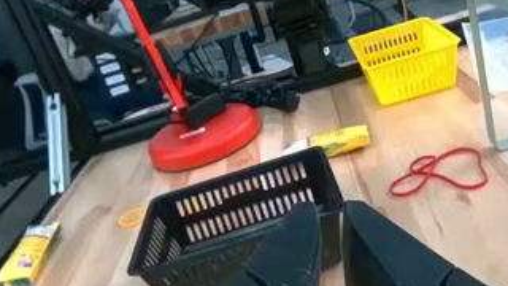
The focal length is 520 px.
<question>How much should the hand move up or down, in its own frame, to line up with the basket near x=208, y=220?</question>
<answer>16.4 cm down</answer>
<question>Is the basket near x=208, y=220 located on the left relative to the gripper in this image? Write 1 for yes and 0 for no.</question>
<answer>1</answer>
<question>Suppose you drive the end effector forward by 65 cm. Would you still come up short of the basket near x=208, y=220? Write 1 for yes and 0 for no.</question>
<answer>0</answer>
